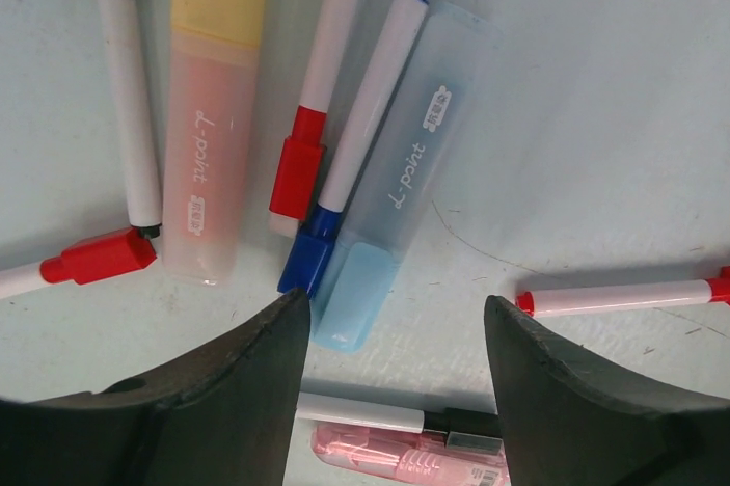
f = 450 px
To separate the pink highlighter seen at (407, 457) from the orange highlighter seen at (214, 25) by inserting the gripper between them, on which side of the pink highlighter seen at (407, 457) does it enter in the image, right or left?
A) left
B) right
A
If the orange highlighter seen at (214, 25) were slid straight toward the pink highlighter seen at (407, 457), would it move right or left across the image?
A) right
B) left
A
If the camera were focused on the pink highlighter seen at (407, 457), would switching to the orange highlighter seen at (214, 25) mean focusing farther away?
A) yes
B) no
B
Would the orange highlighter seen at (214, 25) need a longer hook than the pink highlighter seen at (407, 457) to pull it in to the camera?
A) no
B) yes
A
